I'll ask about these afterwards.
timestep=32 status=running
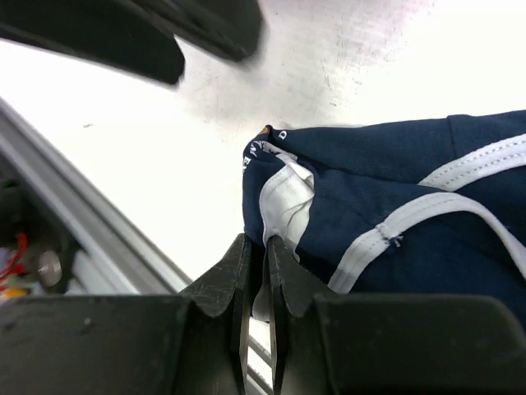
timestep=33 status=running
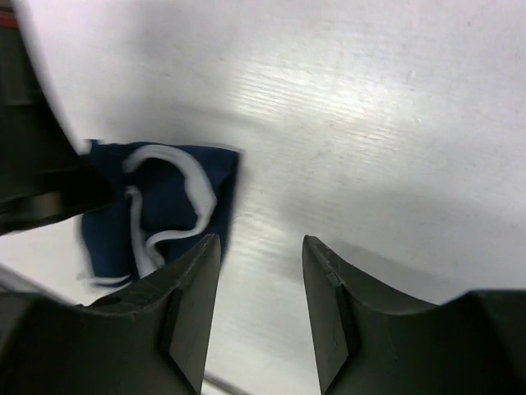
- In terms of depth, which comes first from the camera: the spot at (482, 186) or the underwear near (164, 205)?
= spot at (482, 186)
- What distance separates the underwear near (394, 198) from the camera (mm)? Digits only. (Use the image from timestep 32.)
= 114
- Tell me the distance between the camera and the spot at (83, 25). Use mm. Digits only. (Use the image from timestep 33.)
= 231
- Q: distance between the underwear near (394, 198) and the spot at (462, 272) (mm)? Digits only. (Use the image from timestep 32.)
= 33
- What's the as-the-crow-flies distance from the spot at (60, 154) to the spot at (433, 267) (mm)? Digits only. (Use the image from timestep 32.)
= 290
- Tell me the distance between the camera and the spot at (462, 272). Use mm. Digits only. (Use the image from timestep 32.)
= 109
